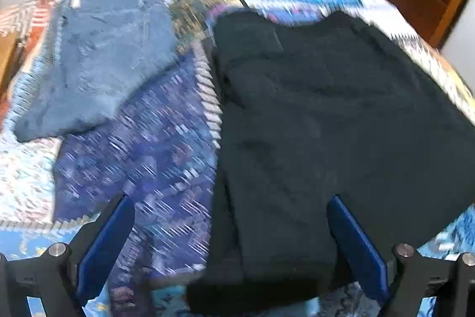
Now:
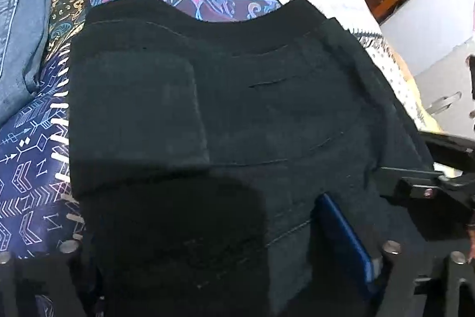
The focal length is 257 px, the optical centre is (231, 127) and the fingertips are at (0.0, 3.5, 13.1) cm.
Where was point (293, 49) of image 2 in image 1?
[333, 35]
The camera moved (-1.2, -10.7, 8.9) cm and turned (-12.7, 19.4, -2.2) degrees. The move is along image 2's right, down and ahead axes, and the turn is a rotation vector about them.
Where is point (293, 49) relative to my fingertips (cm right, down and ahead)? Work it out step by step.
Match in image 1: (333, 35)
Lens distortion: too large to triangulate
Depth ≈ 15.1 cm
Right of the camera ≈ 3.8 cm
Down from the camera ≈ -4.8 cm
From the fingertips = (right, down, depth) - fingertips = (3.8, -4.8, 15.1) - (0.0, 3.5, 13.1) = (3.8, -8.3, 2.0) cm
Would closing now pinch that exact spot? no
